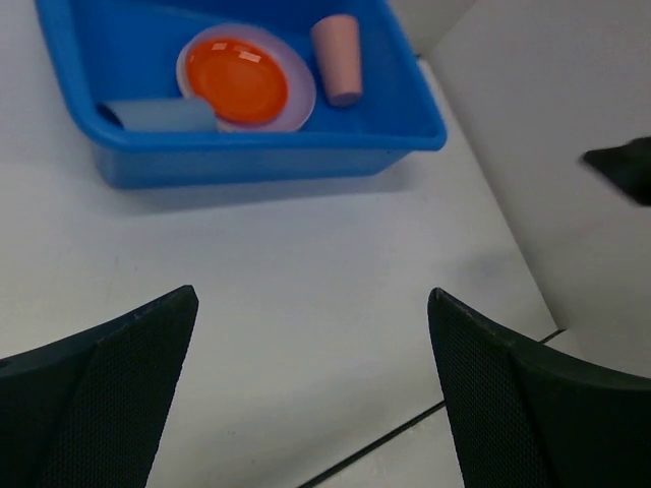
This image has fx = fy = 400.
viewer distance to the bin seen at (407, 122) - 669 millimeters.
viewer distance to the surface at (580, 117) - 760 millimeters.
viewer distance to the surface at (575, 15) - 741 millimeters.
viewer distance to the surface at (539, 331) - 792 millimeters.
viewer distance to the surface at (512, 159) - 880 millimeters.
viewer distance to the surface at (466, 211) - 824 millimeters.
